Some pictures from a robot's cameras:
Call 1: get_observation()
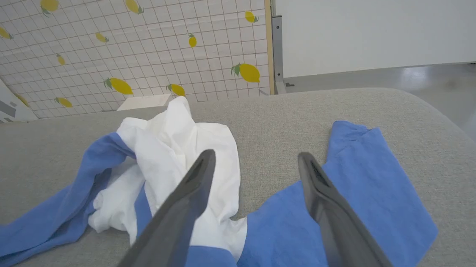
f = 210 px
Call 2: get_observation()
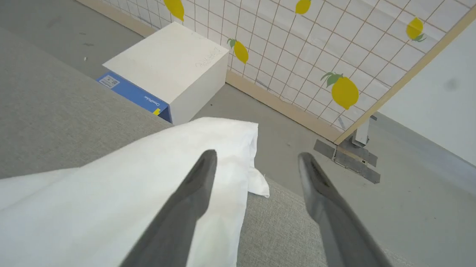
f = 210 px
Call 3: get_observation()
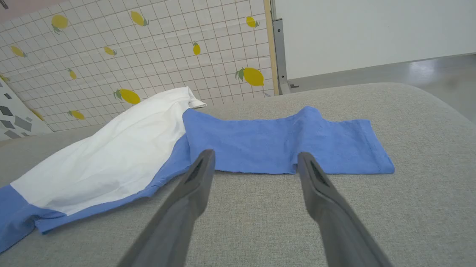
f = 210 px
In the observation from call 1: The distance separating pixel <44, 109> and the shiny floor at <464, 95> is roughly 206.6 cm.
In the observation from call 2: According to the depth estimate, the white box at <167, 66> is 61.3 cm from the camera.
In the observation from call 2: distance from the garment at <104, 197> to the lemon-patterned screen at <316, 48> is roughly 55.2 cm
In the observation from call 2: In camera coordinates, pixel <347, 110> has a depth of 60.8 cm.
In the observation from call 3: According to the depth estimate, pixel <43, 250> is 24.8 cm from the camera.
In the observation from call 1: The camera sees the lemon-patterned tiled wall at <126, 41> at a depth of 84.9 cm.
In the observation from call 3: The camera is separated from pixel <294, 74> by 102.1 cm.
